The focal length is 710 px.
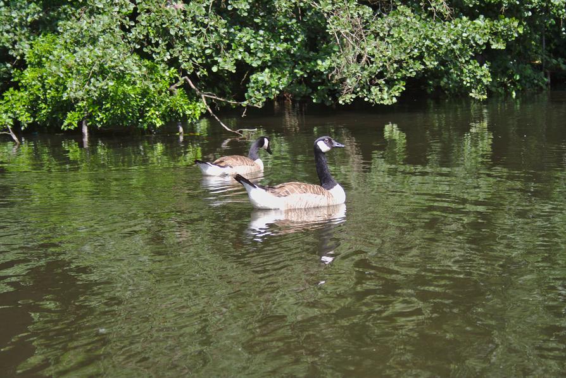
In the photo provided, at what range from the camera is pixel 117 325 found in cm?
718

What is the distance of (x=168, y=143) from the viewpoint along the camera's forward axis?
914 inches

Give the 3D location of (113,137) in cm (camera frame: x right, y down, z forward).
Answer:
(-608, -185, 2566)

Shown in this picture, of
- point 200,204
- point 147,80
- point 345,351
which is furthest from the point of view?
point 147,80

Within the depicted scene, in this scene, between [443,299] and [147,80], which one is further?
[147,80]

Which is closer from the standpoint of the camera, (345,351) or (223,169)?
(345,351)

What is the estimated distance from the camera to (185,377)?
6102mm

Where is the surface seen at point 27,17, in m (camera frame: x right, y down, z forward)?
(-8.98, -6.02, 25.11)

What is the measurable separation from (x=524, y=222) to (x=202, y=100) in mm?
17224

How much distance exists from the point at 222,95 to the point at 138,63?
731 cm

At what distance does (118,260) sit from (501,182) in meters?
7.85

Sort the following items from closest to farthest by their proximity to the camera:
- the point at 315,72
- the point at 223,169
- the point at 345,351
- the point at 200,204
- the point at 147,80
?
the point at 345,351 < the point at 200,204 < the point at 223,169 < the point at 147,80 < the point at 315,72

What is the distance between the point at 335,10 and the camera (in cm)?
2461

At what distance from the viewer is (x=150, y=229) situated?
11.1 meters

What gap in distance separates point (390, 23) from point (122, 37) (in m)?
9.54

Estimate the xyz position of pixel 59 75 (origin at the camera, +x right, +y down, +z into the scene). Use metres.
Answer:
(-7.21, -3.64, 23.00)

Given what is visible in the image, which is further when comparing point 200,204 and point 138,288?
point 200,204

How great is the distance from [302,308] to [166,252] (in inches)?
115

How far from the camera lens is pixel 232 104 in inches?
1096

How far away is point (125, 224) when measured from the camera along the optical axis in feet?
37.6

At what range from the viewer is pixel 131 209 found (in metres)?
12.5

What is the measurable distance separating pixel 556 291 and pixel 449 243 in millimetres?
2043

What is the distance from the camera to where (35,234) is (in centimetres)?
1097
